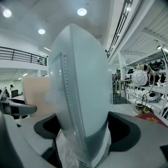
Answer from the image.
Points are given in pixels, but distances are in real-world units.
The point at column 119, row 42 and the point at column 42, row 60 are 6.1 metres apart.
The point at column 43, row 71 and the point at column 109, row 52 are 6.6 metres apart.
The point at column 103, row 44 and the point at column 121, row 60 are 5.6 metres apart.
Looking through the camera, the point at column 109, row 52 is about 4.5 metres away.
The distance between the lens and the point at column 123, row 93 is 2.2 metres.
The point at column 42, row 60 sits 4.2 metres from the camera.
Depth-wise, the point at column 103, row 44 exceeds the point at column 119, row 42 by 4.1 metres.
Seen from the camera, the point at column 43, row 71 lies at a depth of 4.3 metres.
